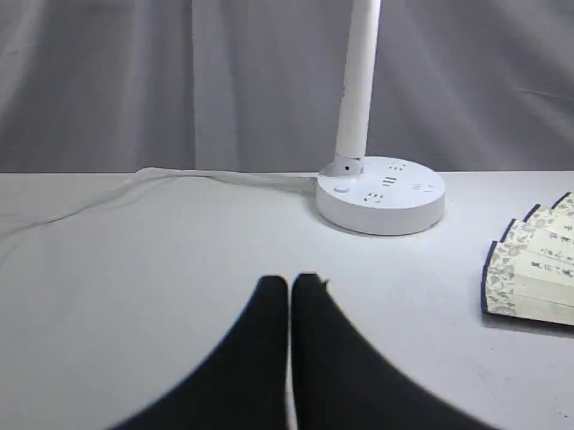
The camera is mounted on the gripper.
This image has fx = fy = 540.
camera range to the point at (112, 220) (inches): 23
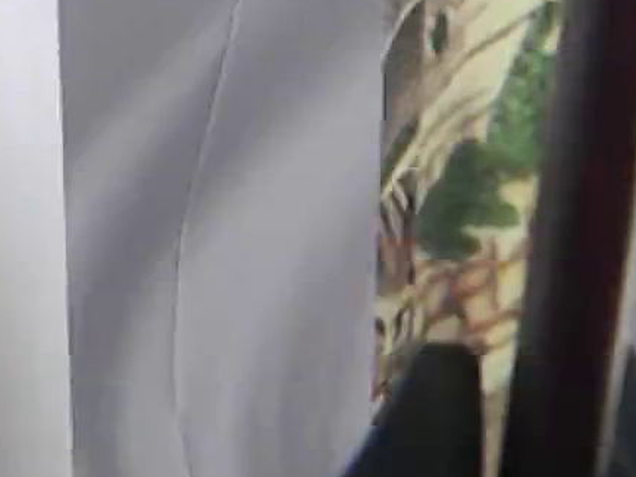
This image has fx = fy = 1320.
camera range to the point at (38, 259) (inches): 16
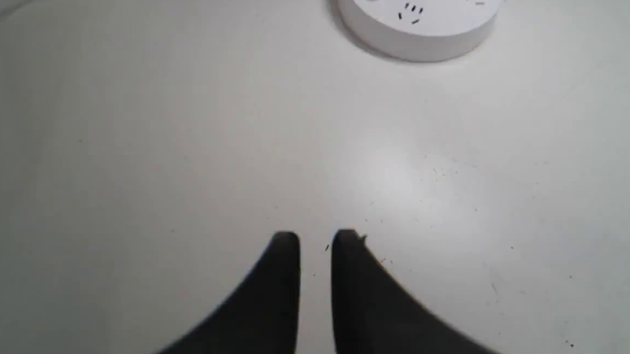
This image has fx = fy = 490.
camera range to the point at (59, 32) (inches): 16
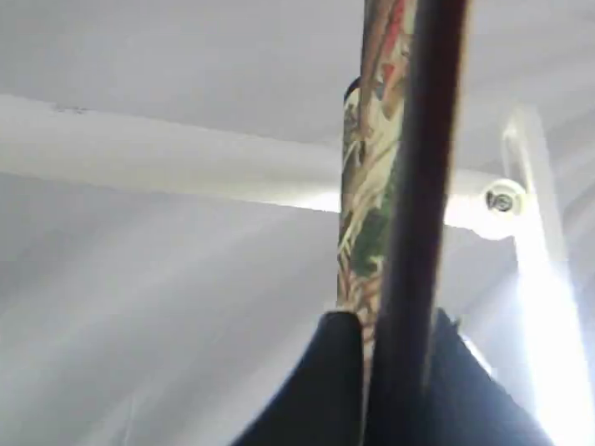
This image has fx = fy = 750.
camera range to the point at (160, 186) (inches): 13
